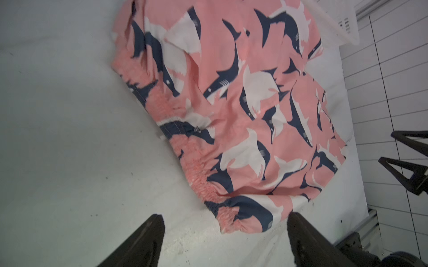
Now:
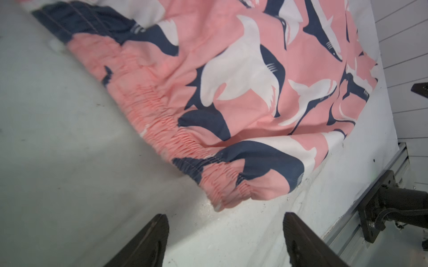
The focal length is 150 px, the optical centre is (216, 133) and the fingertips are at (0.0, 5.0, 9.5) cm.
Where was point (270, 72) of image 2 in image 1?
[260, 156]
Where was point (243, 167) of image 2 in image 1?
[238, 211]
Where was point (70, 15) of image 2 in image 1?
[173, 127]
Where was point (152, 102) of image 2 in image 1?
[197, 167]
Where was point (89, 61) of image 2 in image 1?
[175, 147]
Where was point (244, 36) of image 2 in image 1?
[248, 137]
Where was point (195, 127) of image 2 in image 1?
[215, 182]
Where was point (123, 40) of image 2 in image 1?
[189, 135]
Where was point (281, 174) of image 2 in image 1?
[258, 219]
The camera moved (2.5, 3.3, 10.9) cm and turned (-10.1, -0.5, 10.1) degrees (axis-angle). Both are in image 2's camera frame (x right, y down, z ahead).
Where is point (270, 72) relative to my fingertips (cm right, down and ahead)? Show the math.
Match in image 1: (260, 156)
Lens distortion: small, but non-square pixels can throw off triangulation
Depth ≈ 15.9 cm
Right of the camera ≈ 5.7 cm
Down from the camera ≈ -6.0 cm
From the fingertips = (right, down, depth) − fingertips = (5.7, -6.0, 15.9) − (0.0, 5.0, 9.5) = (5.7, -11.0, 6.4) cm
Between the fingers? no
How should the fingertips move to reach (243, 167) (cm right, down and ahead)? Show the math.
Match in image 1: (238, 211)
Lens distortion: small
Without the rotation = (238, 211) rotated by (10.1, 0.5, -10.1) degrees = (248, 175)
Shift in y = 175 − 167 = 8 px, too small to triangulate
Depth ≈ 10.8 cm
Right of the camera ≈ 1.9 cm
Down from the camera ≈ 2.3 cm
From the fingertips = (right, down, depth) − fingertips = (1.9, 2.3, 10.8) − (0.0, 5.0, 9.5) = (1.9, -2.7, 1.3) cm
Between the fingers? no
